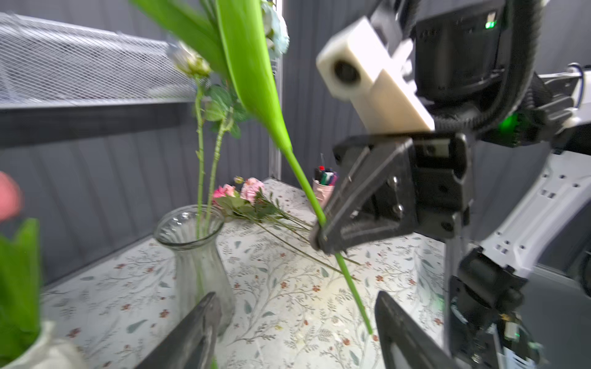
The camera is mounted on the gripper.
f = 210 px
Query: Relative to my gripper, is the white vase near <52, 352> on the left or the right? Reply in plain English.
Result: Compared with the jaws, the white vase near <52, 352> is off to the left.
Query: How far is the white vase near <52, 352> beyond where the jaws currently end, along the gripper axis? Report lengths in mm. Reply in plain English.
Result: In the gripper's forward direction, the gap from the tips to the white vase near <52, 352> measures 52 mm.
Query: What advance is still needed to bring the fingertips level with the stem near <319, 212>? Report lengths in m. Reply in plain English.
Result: The axial distance from the jaws to the stem near <319, 212> is 0.048 m.
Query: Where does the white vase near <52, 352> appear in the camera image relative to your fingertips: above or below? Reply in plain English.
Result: The white vase near <52, 352> appears below the fingertips in the camera image.
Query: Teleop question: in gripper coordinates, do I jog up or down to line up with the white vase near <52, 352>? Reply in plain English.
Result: In the gripper frame, the vertical direction toward the white vase near <52, 352> is down.
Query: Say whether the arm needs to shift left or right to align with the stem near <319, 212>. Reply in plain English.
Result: For alignment with the stem near <319, 212>, the direction of travel is right.
